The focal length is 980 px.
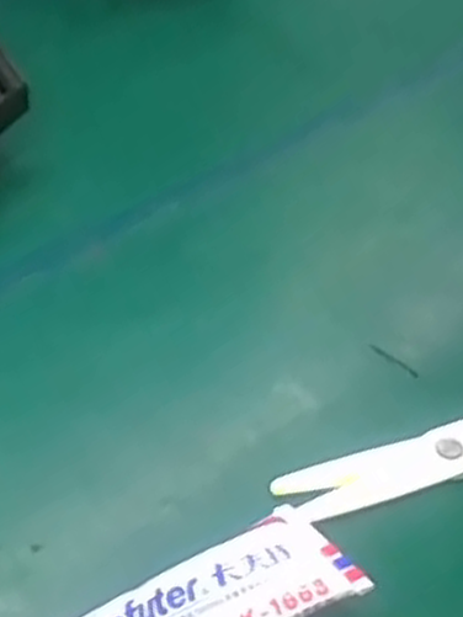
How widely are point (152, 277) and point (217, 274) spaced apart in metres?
0.033

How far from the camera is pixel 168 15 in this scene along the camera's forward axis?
0.741 metres

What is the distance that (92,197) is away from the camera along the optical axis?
0.551 meters

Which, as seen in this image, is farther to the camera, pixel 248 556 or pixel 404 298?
pixel 404 298

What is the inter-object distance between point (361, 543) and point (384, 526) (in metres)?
0.013

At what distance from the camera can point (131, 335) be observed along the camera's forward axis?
460 mm

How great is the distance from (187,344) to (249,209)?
0.108 m

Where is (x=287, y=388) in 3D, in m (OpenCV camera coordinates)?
(0.025, 0.036, 0.442)

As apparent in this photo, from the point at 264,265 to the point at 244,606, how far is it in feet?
0.701

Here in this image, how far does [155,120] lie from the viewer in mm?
627

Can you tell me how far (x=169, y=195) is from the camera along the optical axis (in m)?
0.549

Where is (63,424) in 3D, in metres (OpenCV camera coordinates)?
(-0.072, 0.050, 0.415)

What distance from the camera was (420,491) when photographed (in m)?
0.389

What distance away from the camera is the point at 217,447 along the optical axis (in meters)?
0.412

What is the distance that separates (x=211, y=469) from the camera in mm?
402

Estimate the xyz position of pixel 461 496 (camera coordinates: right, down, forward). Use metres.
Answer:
(0.090, 0.074, 0.388)

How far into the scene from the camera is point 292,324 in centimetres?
47.7

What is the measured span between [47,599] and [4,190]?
10.60 inches

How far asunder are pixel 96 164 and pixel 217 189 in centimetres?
7.7
